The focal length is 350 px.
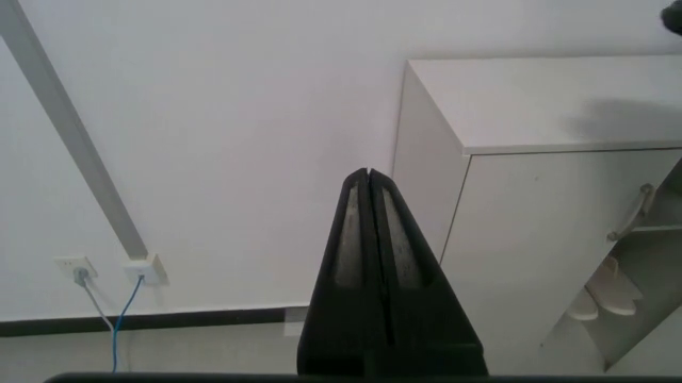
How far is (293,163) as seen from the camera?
0.727 meters

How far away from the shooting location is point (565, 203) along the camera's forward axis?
0.443 m

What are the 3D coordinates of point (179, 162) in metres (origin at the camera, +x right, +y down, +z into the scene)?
(-0.321, -0.069, 0.700)

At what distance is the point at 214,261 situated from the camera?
888mm

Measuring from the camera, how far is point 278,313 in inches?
40.91

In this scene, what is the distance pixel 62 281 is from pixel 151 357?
318 mm

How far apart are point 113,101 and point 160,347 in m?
0.733

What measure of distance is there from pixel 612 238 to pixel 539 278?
11.6 centimetres

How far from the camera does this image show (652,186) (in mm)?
436

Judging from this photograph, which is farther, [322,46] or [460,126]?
[322,46]

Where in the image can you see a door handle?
[640, 213]

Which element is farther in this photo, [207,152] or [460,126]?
[207,152]

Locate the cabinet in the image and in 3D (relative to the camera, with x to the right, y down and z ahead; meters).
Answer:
(533, 245), at (0.281, 0.071, 0.489)

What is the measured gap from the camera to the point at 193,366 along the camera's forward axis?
3.028ft

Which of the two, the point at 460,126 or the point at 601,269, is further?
the point at 601,269

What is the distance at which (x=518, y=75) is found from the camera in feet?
1.796

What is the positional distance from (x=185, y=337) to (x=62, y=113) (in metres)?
0.704

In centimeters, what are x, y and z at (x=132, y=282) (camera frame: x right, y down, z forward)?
(-53.7, 22.7, 89.9)

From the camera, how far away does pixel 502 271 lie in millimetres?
523
